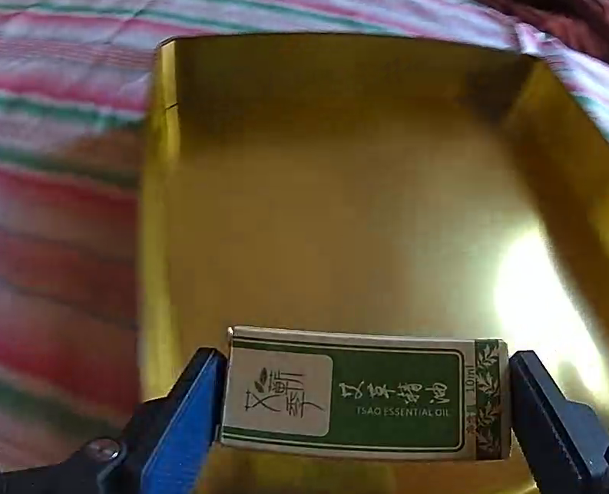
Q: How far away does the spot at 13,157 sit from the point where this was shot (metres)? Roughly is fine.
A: ~0.25 m.
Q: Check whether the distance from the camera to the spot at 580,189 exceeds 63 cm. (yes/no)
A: No.
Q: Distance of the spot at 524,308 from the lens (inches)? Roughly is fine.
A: ~9 in.
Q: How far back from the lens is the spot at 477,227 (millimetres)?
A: ~266 mm.
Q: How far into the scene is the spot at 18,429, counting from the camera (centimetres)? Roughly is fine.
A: ~17 cm.
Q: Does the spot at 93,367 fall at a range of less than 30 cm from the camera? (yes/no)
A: Yes.
